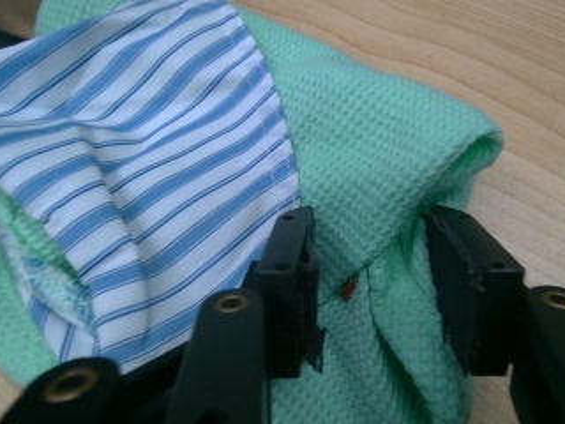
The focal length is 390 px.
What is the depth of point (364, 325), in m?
0.085
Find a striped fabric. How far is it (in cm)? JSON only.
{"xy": [128, 136], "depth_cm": 10.3}
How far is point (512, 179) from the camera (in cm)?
12.3
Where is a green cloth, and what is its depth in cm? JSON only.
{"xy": [394, 145], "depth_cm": 9.0}
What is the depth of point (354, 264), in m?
0.089
